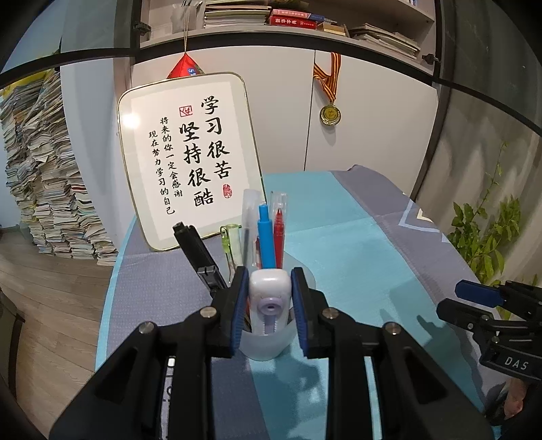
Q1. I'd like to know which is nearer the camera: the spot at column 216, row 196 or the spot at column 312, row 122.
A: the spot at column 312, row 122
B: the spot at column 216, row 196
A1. B

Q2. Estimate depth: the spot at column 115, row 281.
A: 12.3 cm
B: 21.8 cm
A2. B

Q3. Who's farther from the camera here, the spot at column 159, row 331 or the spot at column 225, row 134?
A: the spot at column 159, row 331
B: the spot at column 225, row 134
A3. B

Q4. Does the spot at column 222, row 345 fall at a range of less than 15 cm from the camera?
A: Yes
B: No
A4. A

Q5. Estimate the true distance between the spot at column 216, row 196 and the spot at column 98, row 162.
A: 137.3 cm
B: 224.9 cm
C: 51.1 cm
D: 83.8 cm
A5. C

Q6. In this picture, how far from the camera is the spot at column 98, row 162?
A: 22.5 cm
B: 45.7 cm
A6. B

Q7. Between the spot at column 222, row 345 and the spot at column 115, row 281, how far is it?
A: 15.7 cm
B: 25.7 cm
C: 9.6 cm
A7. B

